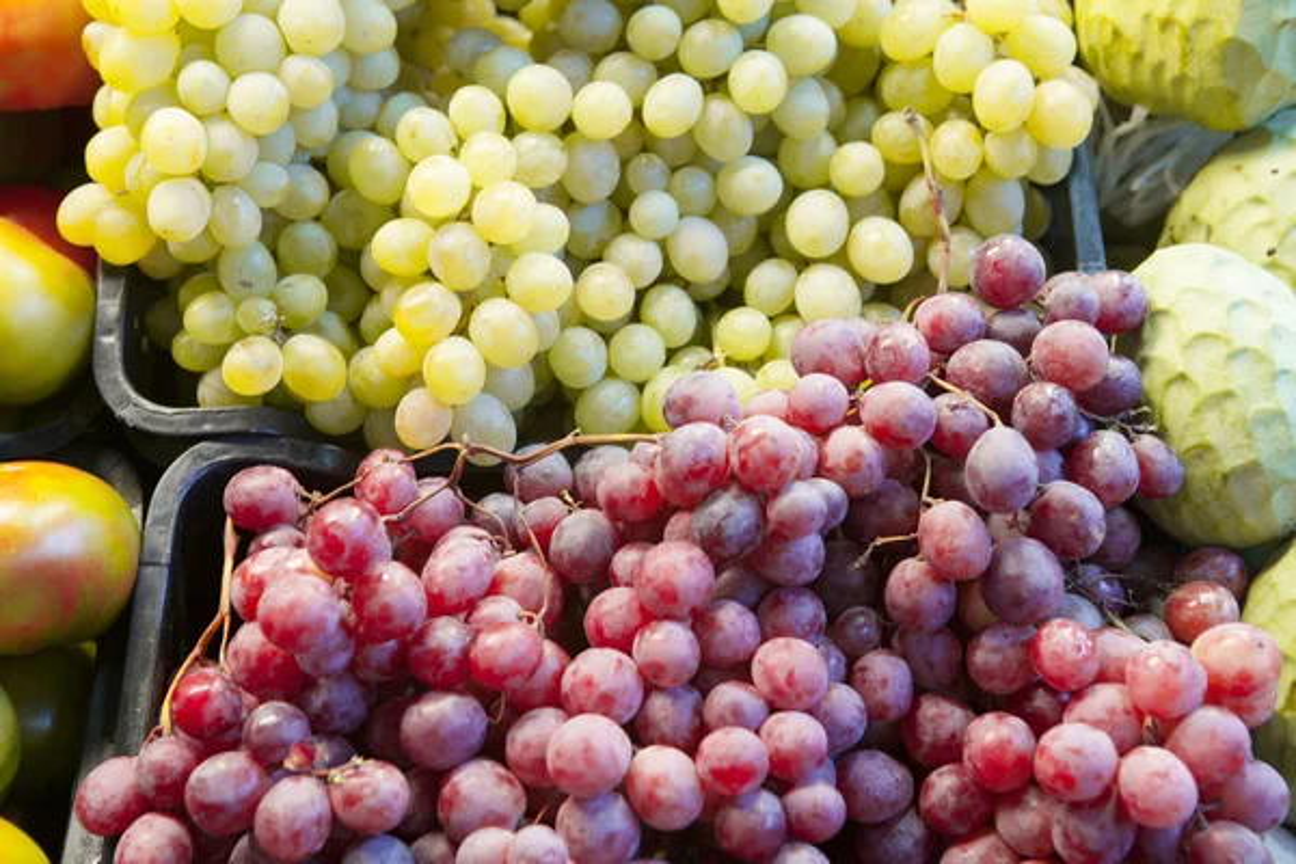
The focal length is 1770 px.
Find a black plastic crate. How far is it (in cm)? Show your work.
Position in the image: (165, 405)
Edges: (104, 387), (1098, 223)
Apparent size = √((1098 - 104)² + (387 - 223)²) = 1007 px
Physical size ≈ 32.8 cm
Distance = focal length × physical size / apparent size = 1770 × 32.8 / 1007 = 57.7 cm
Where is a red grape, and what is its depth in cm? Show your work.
Position in the image: (664, 789)
Edges: (644, 748), (683, 828)
Apparent size = √((683 - 644)² + (828 - 748)²) = 89 px
Physical size ≈ 2.2 cm
Distance = focal length × physical size / apparent size = 1770 × 2.2 / 89 = 43.8 cm
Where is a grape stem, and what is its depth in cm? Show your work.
Position in the image: (497, 452)
Edges: (312, 500), (657, 435)
Apparent size = √((657 - 312)² + (500 - 435)²) = 351 px
Physical size ≈ 10.1 cm
Distance = focal length × physical size / apparent size = 1770 × 10.1 / 351 = 50.9 cm
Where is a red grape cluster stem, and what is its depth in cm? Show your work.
Position in the image: (208, 631)
Edges: (165, 733), (232, 521)
Apparent size = √((232 - 165)² + (733 - 521)²) = 222 px
Physical size ≈ 6.1 cm
Distance = focal length × physical size / apparent size = 1770 × 6.1 / 222 = 48.6 cm
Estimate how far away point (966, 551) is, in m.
0.461
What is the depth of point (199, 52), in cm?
55.3
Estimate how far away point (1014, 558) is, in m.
0.468
